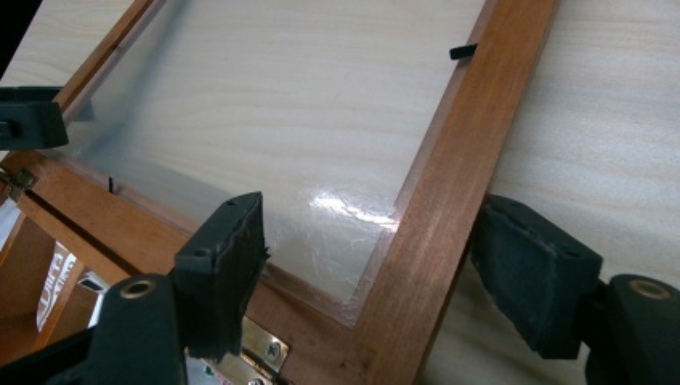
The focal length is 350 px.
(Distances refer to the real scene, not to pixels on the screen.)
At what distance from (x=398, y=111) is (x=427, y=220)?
0.240 feet

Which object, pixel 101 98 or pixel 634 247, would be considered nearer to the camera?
pixel 634 247

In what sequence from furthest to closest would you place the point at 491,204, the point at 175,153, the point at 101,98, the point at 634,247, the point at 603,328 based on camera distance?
the point at 101,98, the point at 175,153, the point at 634,247, the point at 491,204, the point at 603,328

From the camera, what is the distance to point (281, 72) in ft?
0.618

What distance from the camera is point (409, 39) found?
15.8 cm

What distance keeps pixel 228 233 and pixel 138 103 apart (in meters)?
0.219

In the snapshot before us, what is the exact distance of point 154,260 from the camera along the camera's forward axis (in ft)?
0.336

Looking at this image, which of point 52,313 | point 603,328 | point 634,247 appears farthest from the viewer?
point 52,313

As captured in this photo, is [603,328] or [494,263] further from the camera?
[494,263]

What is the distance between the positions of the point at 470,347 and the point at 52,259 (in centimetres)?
19.8

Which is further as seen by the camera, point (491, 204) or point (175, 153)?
point (175, 153)

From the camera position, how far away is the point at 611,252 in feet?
0.342

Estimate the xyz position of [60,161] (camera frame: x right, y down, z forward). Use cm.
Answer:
(-14.8, -1.6, 18.3)

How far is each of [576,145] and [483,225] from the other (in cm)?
6.1

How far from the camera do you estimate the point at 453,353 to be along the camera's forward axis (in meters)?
0.116

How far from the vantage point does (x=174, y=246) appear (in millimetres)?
102

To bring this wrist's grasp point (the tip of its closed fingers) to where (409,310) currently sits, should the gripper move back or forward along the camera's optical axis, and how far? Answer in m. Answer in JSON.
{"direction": "back", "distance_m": 0.030}

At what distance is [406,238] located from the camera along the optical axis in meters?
0.090

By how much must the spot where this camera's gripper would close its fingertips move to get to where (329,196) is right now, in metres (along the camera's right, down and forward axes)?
(-0.013, -0.005, 0.041)

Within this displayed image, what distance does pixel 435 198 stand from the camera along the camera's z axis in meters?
0.092

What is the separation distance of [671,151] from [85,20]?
0.433 meters

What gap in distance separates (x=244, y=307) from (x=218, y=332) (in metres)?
0.018

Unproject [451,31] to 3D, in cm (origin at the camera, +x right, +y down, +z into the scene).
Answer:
(4.8, -6.9, 14.9)

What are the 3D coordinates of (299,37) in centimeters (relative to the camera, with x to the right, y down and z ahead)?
(-2.2, -8.4, 19.0)

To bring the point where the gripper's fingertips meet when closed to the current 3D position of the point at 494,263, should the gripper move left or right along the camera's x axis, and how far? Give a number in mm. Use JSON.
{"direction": "right", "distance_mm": 28}

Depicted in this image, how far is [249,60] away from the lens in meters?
0.203

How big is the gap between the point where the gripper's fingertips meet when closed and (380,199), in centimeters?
3.1
